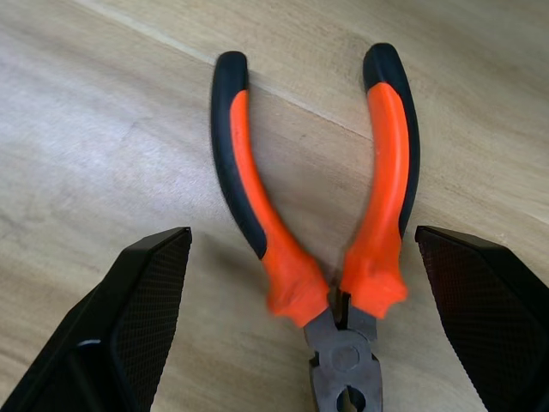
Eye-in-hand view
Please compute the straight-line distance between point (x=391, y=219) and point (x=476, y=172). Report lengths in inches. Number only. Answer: 2.1
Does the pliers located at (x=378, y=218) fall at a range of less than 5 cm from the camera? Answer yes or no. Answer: no
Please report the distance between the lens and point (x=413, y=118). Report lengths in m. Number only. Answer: 0.120
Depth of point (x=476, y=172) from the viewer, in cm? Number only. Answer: 13.9
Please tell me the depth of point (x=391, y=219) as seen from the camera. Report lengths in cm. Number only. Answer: 11.6
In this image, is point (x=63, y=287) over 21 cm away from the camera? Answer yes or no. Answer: no
